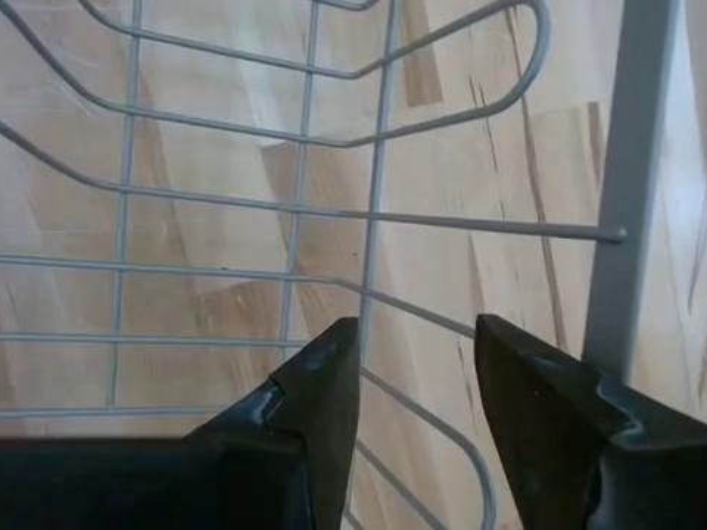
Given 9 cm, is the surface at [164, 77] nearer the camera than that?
no

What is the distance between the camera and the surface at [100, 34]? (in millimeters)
That's 179 mm.

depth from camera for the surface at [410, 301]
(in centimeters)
Looks like 22.1 cm.

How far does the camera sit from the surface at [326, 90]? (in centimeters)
Roughly 20.5 cm from the viewpoint.

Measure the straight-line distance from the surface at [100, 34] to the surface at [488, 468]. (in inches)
Approximately 10.1 in.

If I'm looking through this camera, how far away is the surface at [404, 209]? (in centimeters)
Its depth is about 21.7 cm.

